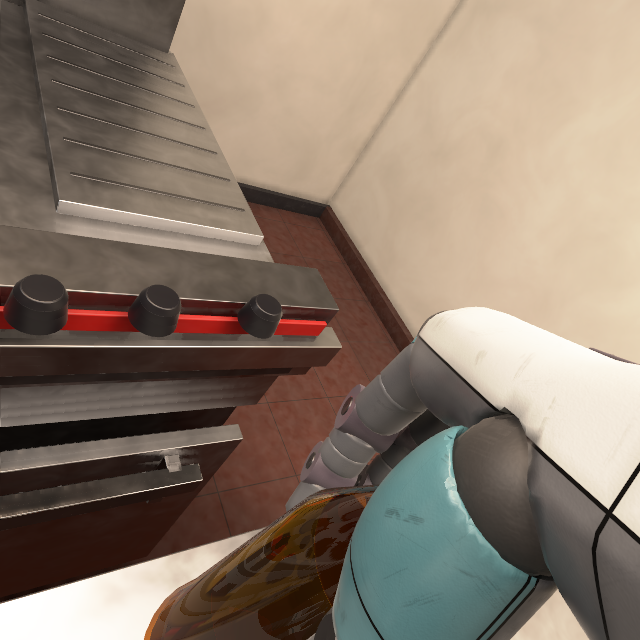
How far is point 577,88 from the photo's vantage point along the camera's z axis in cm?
192.2

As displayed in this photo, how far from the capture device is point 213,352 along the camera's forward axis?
585 millimetres

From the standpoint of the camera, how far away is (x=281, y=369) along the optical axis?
710mm

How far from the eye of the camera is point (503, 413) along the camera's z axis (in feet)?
0.339

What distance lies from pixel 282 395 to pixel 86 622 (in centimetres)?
148.0

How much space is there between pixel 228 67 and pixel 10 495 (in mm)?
2091

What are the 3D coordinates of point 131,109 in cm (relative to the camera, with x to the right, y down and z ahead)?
(-36.1, -40.3, 90.9)

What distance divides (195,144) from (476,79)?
185.3 centimetres

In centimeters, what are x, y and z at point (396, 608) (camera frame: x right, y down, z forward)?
(1.5, 5.7, 9.3)

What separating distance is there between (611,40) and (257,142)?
1.625 meters

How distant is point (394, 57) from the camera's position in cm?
246.9

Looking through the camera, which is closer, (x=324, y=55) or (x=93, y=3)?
(x=93, y=3)

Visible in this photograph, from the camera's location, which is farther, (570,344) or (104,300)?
(104,300)

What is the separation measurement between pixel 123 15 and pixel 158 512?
109.4 centimetres

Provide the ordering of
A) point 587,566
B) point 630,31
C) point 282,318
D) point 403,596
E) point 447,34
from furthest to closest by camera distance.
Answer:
point 447,34 → point 630,31 → point 282,318 → point 403,596 → point 587,566

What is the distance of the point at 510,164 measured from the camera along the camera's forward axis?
2.132m

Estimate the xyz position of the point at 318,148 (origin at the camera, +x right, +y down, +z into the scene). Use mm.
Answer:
(-9, -985, 2728)

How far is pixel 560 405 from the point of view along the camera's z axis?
0.085 meters

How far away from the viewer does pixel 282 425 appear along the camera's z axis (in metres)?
1.770

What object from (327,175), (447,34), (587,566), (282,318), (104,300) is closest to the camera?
(587,566)

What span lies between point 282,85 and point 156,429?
2.019 meters

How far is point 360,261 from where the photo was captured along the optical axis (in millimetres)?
2783

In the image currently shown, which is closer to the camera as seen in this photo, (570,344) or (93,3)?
(570,344)
